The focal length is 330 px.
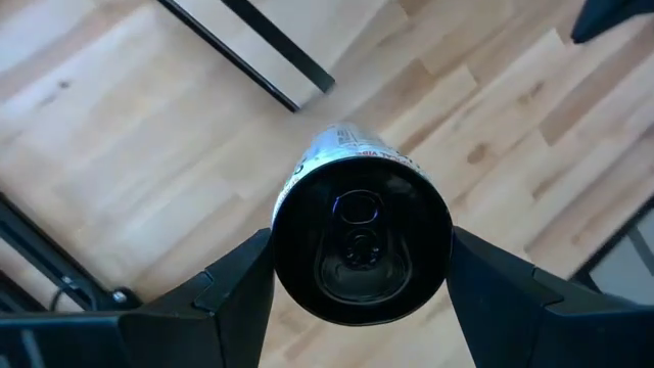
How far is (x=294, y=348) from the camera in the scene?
413mm

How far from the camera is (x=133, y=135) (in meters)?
0.347

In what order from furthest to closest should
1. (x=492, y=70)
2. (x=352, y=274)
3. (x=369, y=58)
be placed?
1. (x=492, y=70)
2. (x=369, y=58)
3. (x=352, y=274)

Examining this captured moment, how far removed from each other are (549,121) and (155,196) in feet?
1.717

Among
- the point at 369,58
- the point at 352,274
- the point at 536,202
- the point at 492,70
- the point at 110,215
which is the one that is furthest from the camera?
the point at 536,202

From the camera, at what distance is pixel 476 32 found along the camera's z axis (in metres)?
0.427

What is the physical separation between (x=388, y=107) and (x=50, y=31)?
36.1 cm

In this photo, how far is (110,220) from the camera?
350mm

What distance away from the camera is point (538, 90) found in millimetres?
458

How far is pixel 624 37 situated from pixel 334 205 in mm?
621

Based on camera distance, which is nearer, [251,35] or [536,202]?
[251,35]

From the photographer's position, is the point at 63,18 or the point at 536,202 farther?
the point at 536,202

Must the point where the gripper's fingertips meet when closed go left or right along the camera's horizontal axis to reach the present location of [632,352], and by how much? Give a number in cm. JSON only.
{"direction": "right", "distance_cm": 3.2}

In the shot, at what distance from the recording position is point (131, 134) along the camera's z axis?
34.6cm

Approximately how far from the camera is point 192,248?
0.373 m

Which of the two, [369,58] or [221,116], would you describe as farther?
[369,58]

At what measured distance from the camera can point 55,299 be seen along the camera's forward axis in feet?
1.099

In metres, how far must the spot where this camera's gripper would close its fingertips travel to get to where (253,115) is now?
0.298

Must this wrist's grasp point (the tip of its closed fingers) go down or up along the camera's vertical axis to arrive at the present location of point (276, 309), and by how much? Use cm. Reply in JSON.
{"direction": "down", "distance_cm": 12.9}

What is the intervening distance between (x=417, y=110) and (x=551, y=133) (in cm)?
21.3

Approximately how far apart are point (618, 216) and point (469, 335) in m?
0.598

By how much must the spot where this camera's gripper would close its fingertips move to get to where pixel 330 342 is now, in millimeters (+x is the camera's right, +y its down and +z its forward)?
(-8, 180, 314)

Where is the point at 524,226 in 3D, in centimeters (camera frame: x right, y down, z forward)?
(28.2, 5.6, 47.5)

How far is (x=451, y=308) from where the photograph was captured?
46.0 centimetres

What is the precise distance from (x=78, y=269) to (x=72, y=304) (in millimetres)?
35

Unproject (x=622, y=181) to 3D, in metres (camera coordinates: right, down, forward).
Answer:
(0.457, -0.010, 0.510)

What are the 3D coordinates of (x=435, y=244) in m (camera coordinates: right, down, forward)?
(0.032, 0.017, 0.099)
